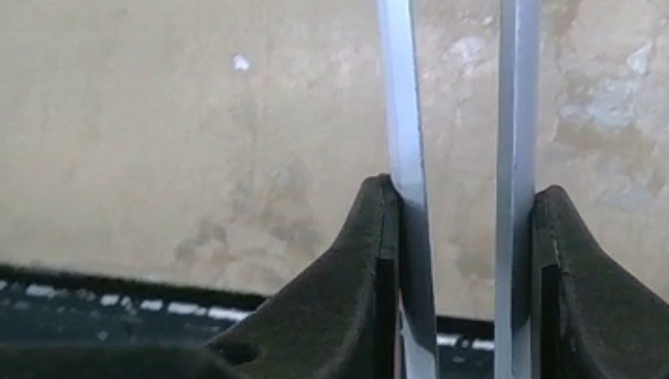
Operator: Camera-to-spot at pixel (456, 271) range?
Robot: Roughly 29.2 cm from the viewpoint.
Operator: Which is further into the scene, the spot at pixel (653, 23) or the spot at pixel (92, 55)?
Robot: Probably the spot at pixel (92, 55).
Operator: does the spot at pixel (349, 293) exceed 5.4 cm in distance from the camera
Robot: yes
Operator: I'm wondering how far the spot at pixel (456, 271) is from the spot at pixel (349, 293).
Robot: I get 20.1 cm.
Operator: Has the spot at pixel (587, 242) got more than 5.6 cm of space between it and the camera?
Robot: yes
